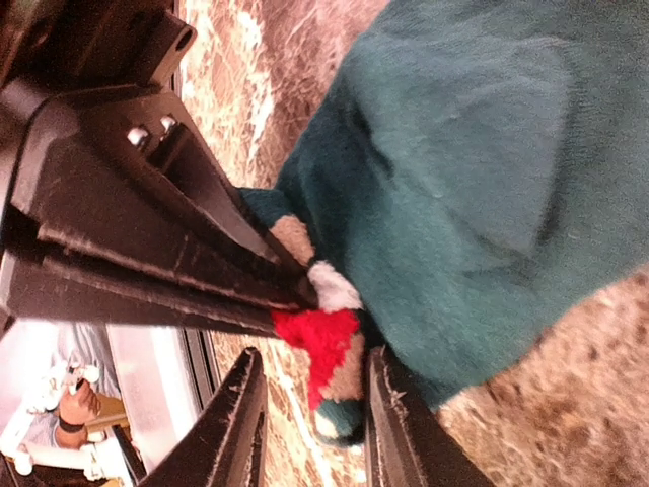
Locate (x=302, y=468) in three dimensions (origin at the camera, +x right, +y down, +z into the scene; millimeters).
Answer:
(-5, 94, 126)

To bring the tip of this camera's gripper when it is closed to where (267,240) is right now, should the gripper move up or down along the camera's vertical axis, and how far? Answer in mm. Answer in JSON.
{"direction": "up", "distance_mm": 31}

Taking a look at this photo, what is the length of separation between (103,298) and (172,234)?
2.2cm

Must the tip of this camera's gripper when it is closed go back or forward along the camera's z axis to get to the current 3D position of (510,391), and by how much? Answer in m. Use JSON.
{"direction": "back", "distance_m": 0.016}

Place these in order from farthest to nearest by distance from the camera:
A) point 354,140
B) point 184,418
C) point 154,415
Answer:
point 154,415
point 184,418
point 354,140

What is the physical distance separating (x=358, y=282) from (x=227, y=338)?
9.9cm

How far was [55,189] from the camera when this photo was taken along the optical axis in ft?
0.145

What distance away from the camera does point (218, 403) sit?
56 mm

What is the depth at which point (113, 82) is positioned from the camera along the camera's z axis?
0.064m

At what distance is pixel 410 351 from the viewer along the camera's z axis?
7.8 centimetres

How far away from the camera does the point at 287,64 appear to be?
0.114 m

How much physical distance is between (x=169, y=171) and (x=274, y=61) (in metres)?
0.062

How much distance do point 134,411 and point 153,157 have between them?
0.514 m

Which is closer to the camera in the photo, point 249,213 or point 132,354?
point 249,213

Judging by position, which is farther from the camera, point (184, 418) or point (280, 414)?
point (184, 418)

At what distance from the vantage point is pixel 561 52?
0.150 ft

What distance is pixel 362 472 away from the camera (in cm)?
10.0

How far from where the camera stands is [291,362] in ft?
0.410

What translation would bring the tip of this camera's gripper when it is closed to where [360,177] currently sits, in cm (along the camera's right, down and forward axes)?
(1.0, -4.7, 0.6)

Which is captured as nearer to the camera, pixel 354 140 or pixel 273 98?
pixel 354 140

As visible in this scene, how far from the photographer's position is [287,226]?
4.06 inches

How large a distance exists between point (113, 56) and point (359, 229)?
75 mm

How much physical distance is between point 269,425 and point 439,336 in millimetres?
105

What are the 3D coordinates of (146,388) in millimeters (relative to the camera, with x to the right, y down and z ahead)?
(-185, 158, 330)

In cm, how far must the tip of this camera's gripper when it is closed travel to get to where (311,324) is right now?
1.2

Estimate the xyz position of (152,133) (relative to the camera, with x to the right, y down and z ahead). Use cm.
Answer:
(-3.9, -2.7, 7.5)

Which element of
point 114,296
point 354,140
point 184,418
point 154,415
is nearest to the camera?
point 114,296
